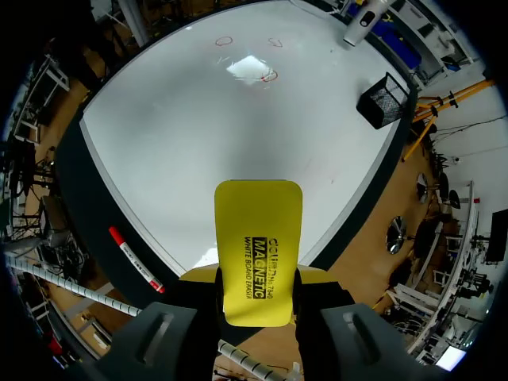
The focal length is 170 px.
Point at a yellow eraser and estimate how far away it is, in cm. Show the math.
Location: (258, 250)
Endpoints: (217, 254), (298, 254)
Apparent span = 298 − 217 = 81 px
Actual span ≈ 4.6 cm
Distance from the camera = focal length × actual span / apparent span = 170 × 4.6 / 81 = 9.7 cm
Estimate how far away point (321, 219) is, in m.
0.25
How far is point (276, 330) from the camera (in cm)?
100.1
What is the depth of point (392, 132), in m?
0.29
